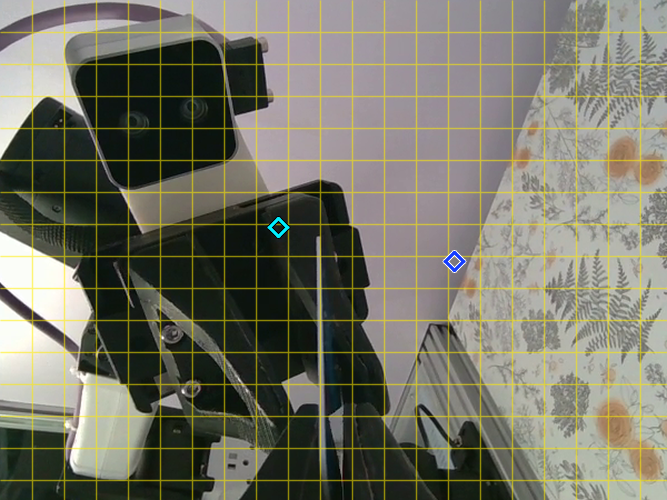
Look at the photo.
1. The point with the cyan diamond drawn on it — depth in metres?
0.156
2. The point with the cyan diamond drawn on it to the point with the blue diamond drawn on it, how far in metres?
0.665
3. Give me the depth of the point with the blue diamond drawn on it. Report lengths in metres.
0.784
